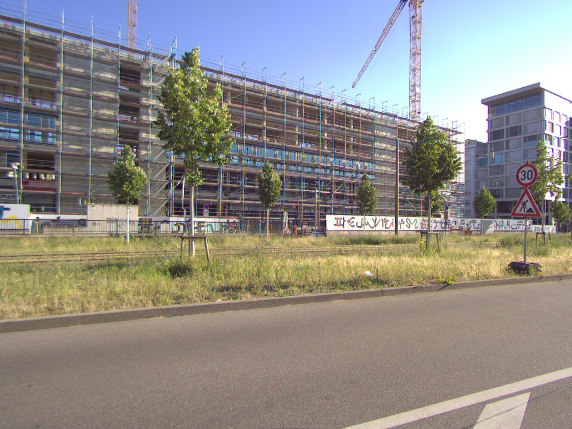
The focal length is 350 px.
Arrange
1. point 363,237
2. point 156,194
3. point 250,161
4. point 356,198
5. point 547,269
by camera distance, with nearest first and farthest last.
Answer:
point 547,269, point 363,237, point 356,198, point 156,194, point 250,161

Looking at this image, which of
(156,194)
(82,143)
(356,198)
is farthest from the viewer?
(156,194)

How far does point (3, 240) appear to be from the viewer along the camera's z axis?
18.6 metres

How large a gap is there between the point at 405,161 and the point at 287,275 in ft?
29.6

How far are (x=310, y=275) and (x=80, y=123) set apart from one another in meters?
40.0

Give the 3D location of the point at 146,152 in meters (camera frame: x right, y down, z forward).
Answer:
(-16.49, -7.11, 42.63)

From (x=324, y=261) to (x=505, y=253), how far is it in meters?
6.93

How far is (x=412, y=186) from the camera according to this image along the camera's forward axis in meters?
14.4

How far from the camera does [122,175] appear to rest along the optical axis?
22.2m

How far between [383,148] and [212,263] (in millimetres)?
58168

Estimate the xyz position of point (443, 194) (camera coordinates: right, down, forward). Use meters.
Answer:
(32.61, -3.93, 71.33)

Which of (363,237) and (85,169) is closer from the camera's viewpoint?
(363,237)

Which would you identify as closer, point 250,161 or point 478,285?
point 478,285

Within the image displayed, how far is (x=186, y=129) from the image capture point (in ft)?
30.8

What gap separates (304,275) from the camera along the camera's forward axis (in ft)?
27.1

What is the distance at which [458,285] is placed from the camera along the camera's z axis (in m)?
7.45

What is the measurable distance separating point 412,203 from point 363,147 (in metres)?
14.4

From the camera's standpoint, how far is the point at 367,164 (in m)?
59.7

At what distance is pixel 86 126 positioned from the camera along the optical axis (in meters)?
39.4

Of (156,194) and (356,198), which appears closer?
(356,198)

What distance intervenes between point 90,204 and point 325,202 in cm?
3254

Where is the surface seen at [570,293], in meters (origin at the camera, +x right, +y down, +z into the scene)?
(5.78, 1.54, 6.89)

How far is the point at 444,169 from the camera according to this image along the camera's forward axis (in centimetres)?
1387
